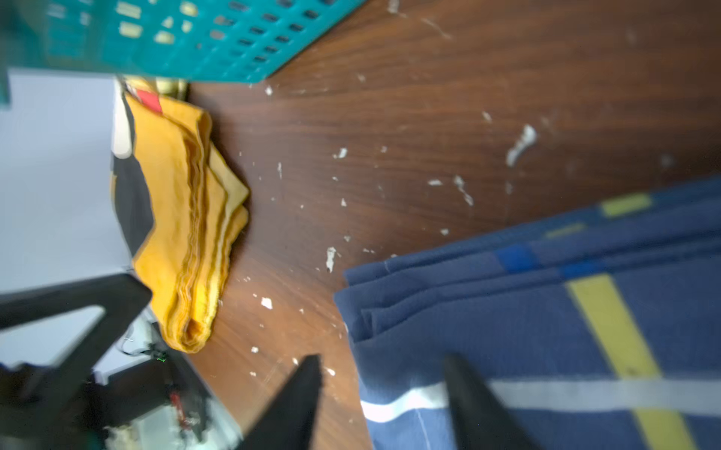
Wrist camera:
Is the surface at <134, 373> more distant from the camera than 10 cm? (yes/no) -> yes
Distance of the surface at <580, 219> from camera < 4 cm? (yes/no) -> no
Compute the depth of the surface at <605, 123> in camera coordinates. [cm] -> 7.6 cm
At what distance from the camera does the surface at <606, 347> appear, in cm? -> 7.1 cm
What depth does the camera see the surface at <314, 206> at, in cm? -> 15.5 cm
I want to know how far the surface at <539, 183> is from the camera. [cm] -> 8.7 cm
